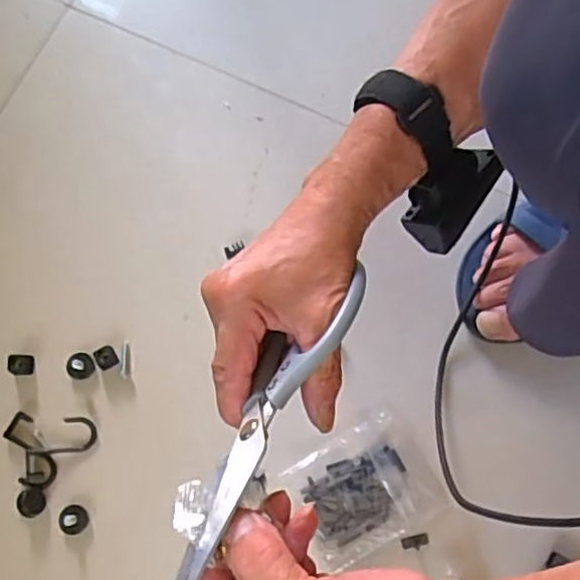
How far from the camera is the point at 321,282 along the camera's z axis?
352 millimetres

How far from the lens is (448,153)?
385 millimetres

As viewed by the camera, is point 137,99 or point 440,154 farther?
point 137,99

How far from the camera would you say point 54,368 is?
514 mm

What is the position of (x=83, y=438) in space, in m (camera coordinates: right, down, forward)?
(-0.156, 0.113, 0.500)

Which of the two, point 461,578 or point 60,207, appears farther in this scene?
point 60,207

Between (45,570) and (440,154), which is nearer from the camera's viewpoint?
(440,154)

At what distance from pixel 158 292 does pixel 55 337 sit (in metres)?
0.087

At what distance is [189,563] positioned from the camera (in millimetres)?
291

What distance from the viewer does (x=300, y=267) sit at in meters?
0.352

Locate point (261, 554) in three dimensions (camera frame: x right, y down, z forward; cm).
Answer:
(-1.2, 11.3, 28.0)

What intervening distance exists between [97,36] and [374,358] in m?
0.375

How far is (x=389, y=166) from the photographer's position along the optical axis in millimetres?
371

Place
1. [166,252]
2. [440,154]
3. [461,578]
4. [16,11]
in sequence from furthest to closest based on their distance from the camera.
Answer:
[16,11] > [166,252] > [461,578] > [440,154]

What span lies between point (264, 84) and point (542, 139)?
0.425m

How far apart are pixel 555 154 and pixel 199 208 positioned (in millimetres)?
399

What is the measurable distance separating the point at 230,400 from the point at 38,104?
1.167 feet

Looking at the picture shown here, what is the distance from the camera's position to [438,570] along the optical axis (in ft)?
1.581

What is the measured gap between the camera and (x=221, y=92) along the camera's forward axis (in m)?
0.578

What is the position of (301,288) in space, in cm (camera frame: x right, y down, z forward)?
(0.6, 0.0, 34.9)

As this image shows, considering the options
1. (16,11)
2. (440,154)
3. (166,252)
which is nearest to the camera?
(440,154)

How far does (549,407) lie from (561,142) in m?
0.384

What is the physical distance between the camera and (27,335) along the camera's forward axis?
0.518 meters
